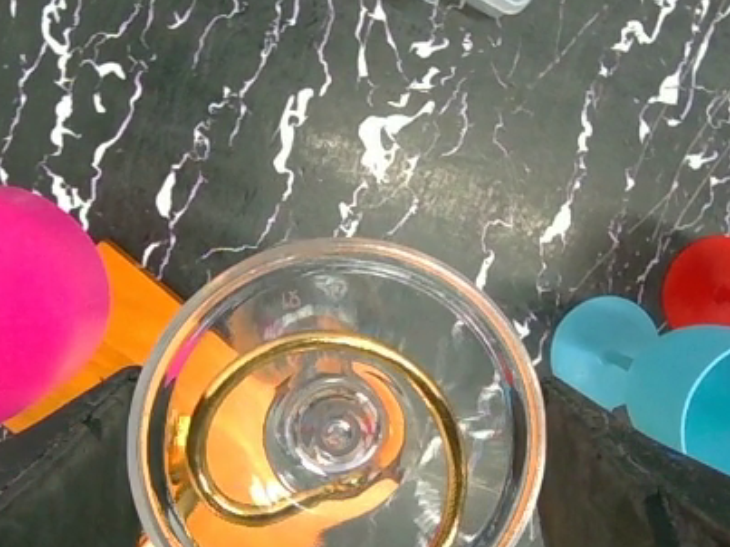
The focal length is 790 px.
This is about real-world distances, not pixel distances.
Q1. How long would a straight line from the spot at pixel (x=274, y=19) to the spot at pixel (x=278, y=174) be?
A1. 9.0 cm

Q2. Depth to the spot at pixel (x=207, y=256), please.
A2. 46.9 cm

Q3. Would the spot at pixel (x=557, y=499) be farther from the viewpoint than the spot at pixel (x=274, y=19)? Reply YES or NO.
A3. NO

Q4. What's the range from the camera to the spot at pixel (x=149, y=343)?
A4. 45.0 cm

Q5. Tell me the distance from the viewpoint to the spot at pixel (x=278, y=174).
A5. 46.9 cm

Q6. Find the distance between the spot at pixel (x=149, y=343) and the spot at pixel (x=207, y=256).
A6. 6.2 cm

